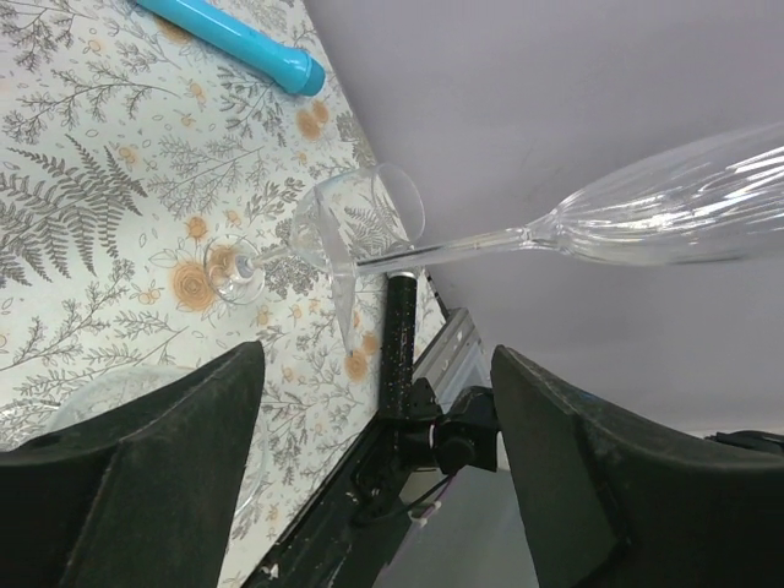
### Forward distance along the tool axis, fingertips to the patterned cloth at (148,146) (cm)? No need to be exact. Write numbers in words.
Twenty-nine centimetres

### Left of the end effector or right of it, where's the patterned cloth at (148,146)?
Left

